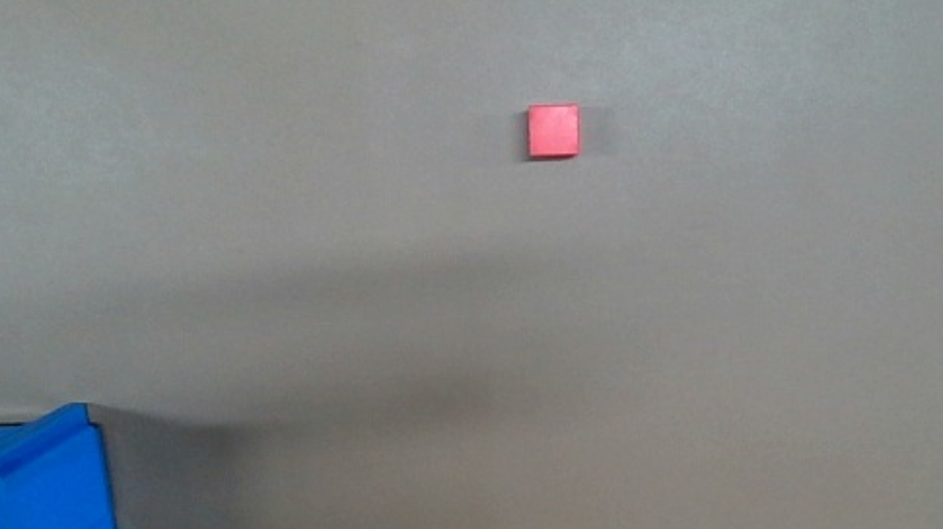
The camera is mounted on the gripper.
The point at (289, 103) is 0.0 cm above the table.
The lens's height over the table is 57.2 cm.
